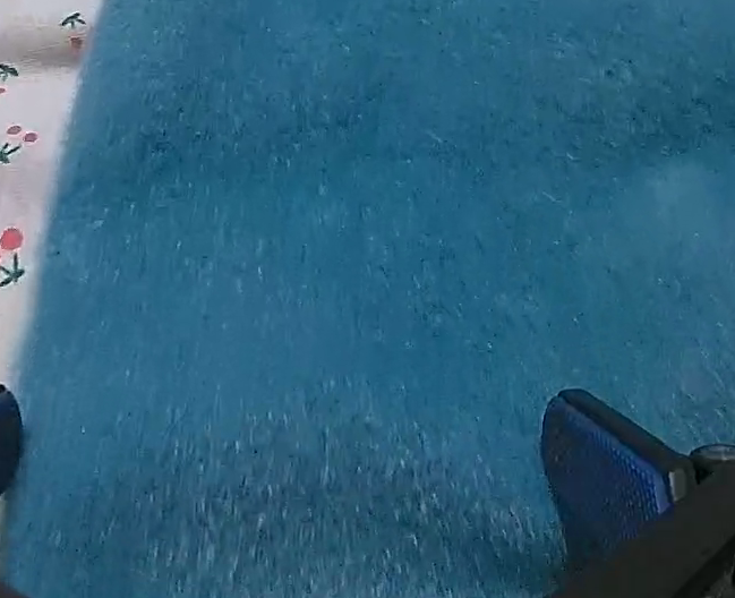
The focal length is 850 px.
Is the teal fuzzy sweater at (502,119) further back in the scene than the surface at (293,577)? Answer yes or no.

Yes.

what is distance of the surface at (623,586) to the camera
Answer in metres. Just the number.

0.073

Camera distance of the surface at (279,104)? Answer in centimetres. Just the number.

20.0

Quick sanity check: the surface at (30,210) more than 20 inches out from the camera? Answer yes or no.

No.

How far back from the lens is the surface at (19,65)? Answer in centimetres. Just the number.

22.9

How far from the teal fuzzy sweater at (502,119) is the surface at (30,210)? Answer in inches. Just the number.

4.8

